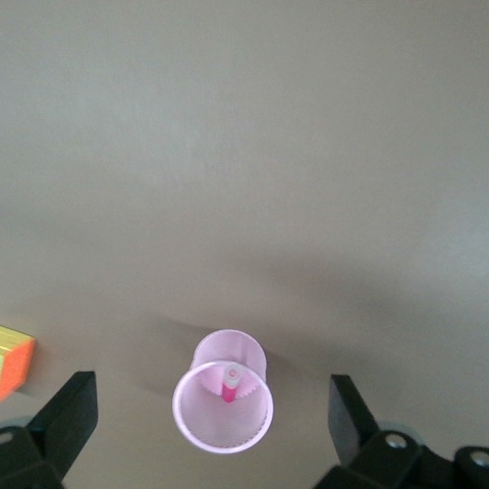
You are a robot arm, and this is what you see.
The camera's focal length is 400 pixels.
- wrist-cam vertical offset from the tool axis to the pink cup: down: 13.6 centimeters
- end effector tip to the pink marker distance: 28.6 centimeters
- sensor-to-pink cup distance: 43.4 centimeters
